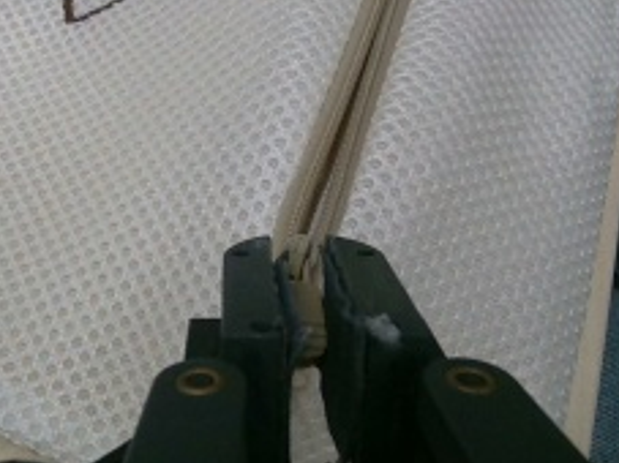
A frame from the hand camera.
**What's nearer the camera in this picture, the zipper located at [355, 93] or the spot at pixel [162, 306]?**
the spot at pixel [162, 306]

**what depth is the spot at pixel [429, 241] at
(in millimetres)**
155 millimetres

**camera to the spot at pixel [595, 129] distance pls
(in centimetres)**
18.6 centimetres

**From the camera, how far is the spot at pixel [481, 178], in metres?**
0.169 metres

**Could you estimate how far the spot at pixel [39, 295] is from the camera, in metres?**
0.140 metres

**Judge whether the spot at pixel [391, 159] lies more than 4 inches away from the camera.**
yes

